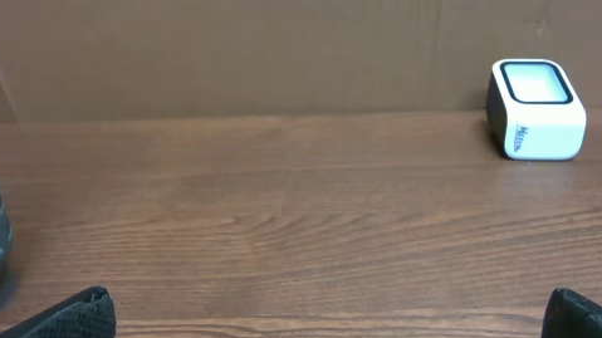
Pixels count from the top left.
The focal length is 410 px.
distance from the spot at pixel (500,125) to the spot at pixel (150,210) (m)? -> About 0.41 m, straight-line.
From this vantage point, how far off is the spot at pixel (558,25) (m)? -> The depth is 0.55 m.
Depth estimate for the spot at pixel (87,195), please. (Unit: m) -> Around 0.46 m.
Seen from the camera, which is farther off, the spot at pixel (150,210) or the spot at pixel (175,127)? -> The spot at pixel (175,127) lies farther out.
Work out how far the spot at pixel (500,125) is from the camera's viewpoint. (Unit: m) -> I'd say 0.48 m.
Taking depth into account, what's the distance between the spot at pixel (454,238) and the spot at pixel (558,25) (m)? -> Around 0.40 m.
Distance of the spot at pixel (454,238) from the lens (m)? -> 0.37 m from the camera.
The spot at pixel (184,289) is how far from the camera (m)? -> I'd say 0.33 m.
